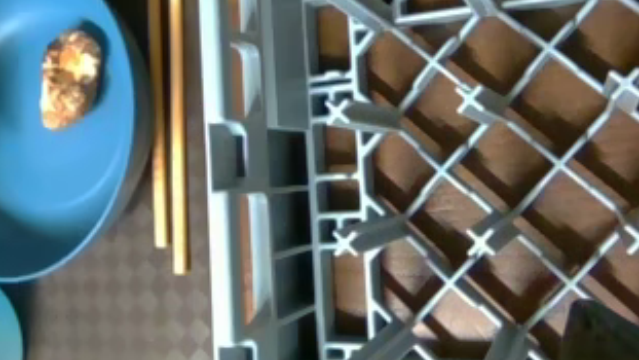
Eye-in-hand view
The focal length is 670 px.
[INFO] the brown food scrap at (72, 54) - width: 4 centimetres
